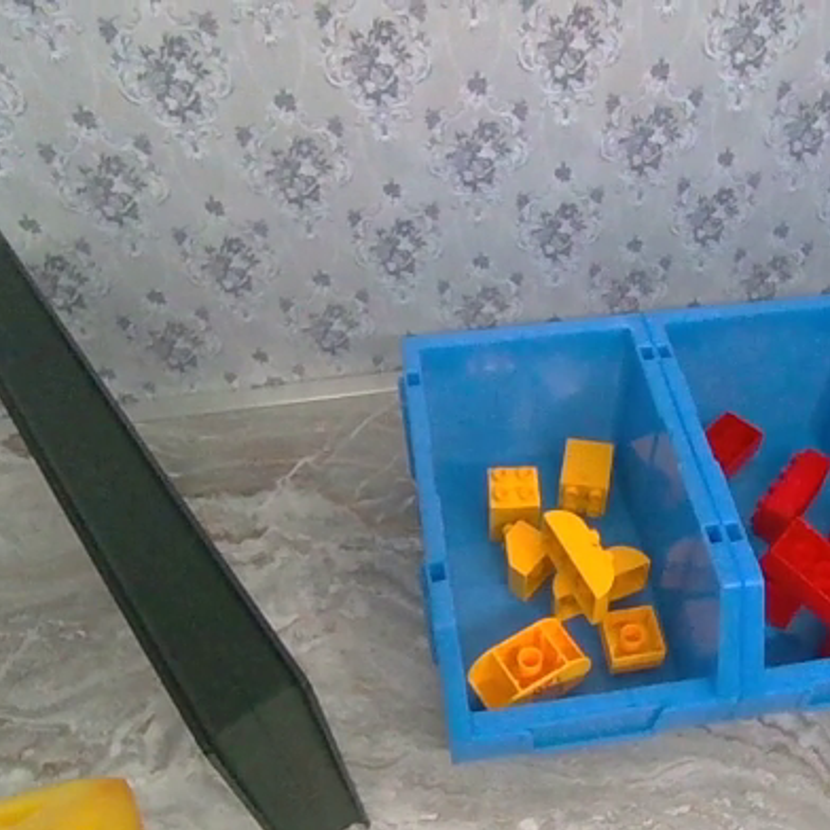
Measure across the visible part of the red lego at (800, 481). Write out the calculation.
Real span ≈ 7.1 cm
Edges: (761, 534), (822, 453)
Span in pixels = √((822 − 761)² + (534 − 453)²) = 101 px
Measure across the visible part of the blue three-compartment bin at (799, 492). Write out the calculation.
Real span ≈ 25.0 cm
Edges: (778, 303), (823, 705)
Span in pixels = √((823 − 778)² + (705 − 303)²) = 405 px
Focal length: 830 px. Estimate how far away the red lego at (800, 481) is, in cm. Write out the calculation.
Distance from the camera = focal length × real span / span in pixels = 830 × 7.1 / 101 = 58.3 cm
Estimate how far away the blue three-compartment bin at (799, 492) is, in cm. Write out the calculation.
Distance from the camera = focal length × real span / span in pixels = 830 × 25.0 / 405 = 51.2 cm
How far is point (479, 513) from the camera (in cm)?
56.7
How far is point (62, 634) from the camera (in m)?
0.516
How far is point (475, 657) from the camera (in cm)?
50.2
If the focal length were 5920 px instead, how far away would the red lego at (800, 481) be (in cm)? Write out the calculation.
Distance from the camera = focal length × real span / span in pixels = 5920 × 7.1 / 101 = 416.2 cm
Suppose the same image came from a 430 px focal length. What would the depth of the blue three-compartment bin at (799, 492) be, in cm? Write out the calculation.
Distance from the camera = focal length × real span / span in pixels = 430 × 25.0 / 405 = 26.5 cm
